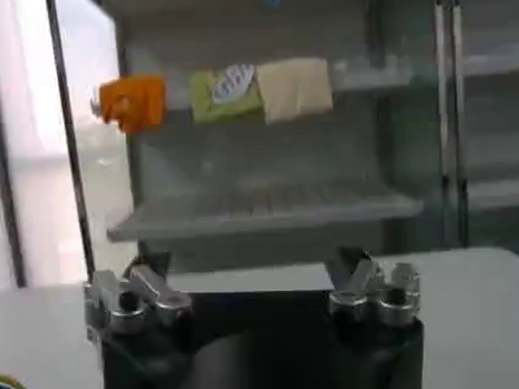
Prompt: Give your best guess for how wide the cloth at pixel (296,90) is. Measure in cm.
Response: I'd put it at 18.6 centimeters.

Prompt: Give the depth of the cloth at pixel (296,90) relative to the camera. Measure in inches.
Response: I'd estimate 43.4 inches.

